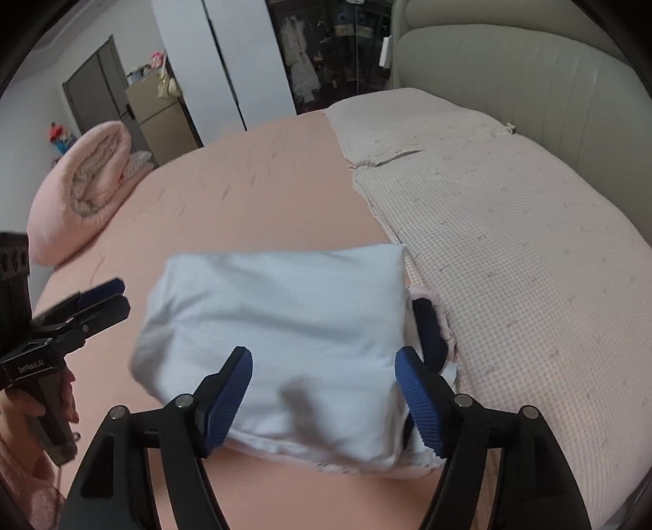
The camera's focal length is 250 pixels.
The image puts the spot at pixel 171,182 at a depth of 0.732 meters.
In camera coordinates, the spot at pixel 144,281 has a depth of 0.398 meters.
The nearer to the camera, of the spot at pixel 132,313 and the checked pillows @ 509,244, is the checked pillows @ 509,244.
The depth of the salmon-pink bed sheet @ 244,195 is 0.501 meters.
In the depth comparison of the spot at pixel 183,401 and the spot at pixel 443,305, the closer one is the spot at pixel 183,401.
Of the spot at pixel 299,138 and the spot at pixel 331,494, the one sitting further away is the spot at pixel 299,138.
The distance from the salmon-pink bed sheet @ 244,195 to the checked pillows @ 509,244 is 0.490 meters.
